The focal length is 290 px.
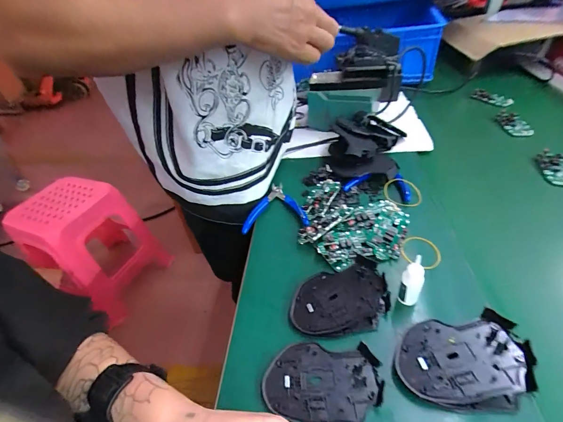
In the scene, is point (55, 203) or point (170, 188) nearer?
point (170, 188)

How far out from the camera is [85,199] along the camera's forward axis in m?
1.07

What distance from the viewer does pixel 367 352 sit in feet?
0.99

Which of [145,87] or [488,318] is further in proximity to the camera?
[145,87]

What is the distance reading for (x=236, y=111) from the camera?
41.0cm

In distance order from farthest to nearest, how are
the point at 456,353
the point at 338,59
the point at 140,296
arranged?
the point at 140,296 → the point at 338,59 → the point at 456,353

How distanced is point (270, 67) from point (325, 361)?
15.41 inches

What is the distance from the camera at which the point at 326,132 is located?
0.66 metres

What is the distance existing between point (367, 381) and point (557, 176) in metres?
0.48

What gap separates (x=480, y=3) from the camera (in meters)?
1.03

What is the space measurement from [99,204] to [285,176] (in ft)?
2.90

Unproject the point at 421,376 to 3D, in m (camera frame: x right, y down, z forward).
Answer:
(0.134, 0.157, 0.277)

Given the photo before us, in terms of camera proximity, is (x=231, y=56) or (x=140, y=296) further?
(x=140, y=296)

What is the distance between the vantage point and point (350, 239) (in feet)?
1.38

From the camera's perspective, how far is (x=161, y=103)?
398mm

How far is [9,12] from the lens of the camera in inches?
10.87

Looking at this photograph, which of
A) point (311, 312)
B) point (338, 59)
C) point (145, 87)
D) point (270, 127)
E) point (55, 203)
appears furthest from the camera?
point (55, 203)

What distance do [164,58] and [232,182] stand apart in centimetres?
19.4

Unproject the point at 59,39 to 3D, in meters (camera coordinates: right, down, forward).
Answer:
(-0.233, -0.179, 0.304)

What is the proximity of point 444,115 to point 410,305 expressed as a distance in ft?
1.72

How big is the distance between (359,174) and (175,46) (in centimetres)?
34.1

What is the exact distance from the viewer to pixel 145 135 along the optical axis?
44.4 centimetres

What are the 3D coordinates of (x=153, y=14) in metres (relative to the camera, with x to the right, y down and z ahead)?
(-0.146, -0.222, 0.330)
